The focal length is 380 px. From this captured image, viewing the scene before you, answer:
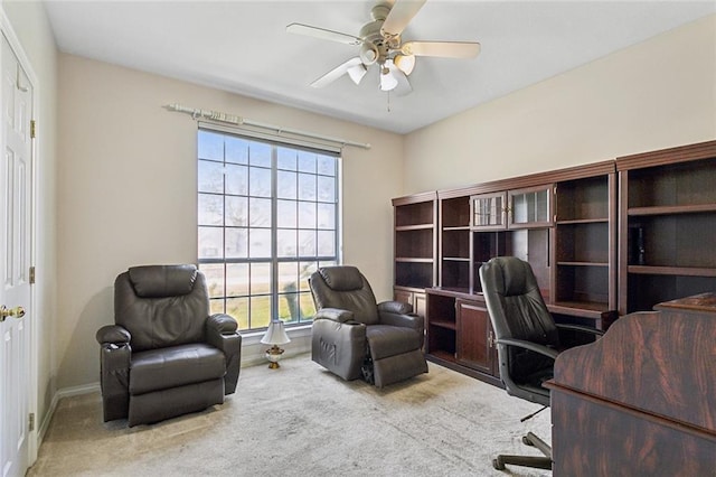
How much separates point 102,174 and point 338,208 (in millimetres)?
2401

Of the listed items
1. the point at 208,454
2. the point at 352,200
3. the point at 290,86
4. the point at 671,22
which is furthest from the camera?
the point at 352,200

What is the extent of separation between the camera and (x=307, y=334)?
169 inches

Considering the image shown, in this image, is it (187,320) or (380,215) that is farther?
(380,215)

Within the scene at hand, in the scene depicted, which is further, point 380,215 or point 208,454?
point 380,215

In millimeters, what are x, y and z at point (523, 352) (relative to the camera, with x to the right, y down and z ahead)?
(1000, 688, 2281)

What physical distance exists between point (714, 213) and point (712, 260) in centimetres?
32

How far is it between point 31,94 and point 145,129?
1.25 metres

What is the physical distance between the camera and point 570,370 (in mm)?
1009

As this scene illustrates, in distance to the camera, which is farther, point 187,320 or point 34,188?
point 187,320

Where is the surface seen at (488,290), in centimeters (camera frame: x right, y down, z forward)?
(81, 32, 234)

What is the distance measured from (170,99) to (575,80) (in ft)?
12.0

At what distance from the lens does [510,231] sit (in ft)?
12.4

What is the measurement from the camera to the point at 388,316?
12.6 ft

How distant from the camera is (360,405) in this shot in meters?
2.88

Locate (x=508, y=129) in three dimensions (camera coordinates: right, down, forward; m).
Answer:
(1.54, -1.11, 3.85)

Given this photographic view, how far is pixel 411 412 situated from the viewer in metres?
2.77

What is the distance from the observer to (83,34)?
110 inches

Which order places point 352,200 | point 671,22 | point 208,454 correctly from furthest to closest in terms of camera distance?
point 352,200 → point 671,22 → point 208,454

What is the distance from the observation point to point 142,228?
11.1 feet

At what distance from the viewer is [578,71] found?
10.7 ft

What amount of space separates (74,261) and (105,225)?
0.37 m

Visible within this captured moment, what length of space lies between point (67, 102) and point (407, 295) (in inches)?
147
